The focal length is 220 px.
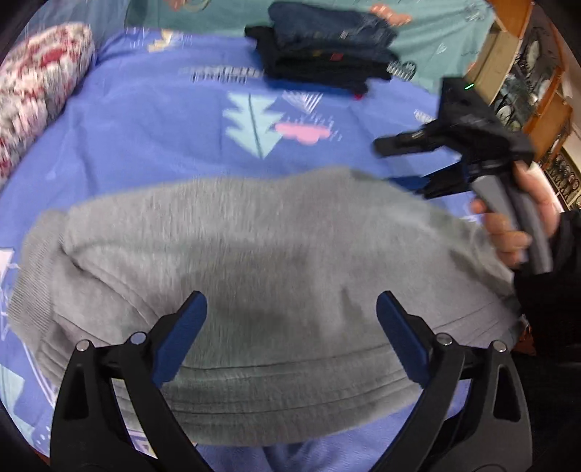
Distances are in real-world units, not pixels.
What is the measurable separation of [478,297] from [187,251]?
0.314m

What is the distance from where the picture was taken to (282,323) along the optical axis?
0.140 m

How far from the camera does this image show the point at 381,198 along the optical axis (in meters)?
0.227

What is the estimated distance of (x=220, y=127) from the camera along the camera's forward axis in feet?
0.899

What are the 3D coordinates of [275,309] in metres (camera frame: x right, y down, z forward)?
(-0.010, 0.053, 0.145)

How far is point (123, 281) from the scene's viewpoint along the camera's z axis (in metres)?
0.111

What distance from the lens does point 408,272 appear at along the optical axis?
0.192m

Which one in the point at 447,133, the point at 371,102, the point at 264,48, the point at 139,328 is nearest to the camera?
the point at 139,328

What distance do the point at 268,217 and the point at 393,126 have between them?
1.335ft

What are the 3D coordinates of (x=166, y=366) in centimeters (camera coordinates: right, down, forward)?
(-4.5, 5.0, 6.2)

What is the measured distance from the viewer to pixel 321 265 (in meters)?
0.178

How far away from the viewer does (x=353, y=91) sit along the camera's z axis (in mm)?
394

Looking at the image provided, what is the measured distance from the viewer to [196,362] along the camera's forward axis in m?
0.108

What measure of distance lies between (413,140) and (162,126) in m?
0.305

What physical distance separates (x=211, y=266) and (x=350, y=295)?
10.7 centimetres

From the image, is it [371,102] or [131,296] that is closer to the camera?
[131,296]

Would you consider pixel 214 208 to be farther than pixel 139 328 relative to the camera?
Yes

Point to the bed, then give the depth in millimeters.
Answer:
(145, 127), 239 millimeters
